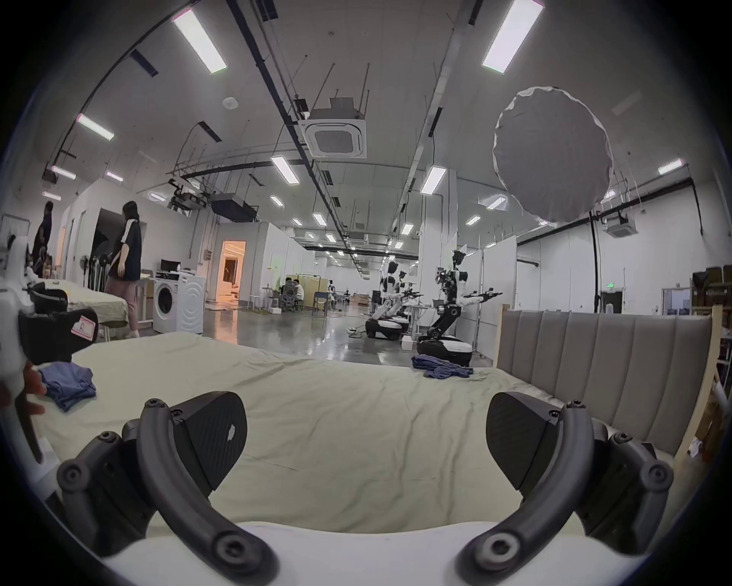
The estimated depth of point (258, 204) from the camera is seven hundred twenty-three centimetres.
The estimated depth of the blue shirt near (441, 371) from the camera is ninety-nine centimetres.
The estimated depth of point (459, 161) from the camera is five hundred sixty-three centimetres.
The estimated depth of point (180, 363) from the camera is sixty-three centimetres.
The estimated depth of point (329, 293) from the camera is seven hundred fourteen centimetres.
The estimated depth of point (228, 346) from the camera is one hundred two centimetres.
Along the camera's viewing axis, point (315, 232) is eight hundred thirty centimetres out.
